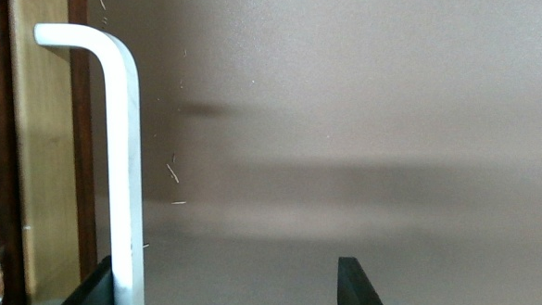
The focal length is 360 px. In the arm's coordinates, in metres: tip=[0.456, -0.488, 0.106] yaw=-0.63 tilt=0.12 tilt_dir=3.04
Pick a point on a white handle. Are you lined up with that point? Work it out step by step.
White handle: at (121, 90)
Going straight down, the gripper lands at: (257, 188)
Error right in the image ≈ -0.030 m
Error up in the image ≈ 0.082 m
Image right, in the arm's axes = (cos(yaw), sin(yaw)) = (cos(-0.63), sin(-0.63)) = (0.808, -0.589)
Image up, in the arm's axes = (-sin(yaw), cos(yaw)) = (0.589, 0.808)
Move = error right · image right + error up · image up = -0.030 · (0.808, -0.589) + 0.082 · (0.589, 0.808) = (0.024, 0.084) m
Goal = tip + move = (0.456, -0.488) + (0.024, 0.084) = (0.480, -0.404) m
Length of the move = √(0.024² + 0.084²) = 0.087 m
Lined up (within 0.02 m)? 0.087 ≥ 0.02, so no
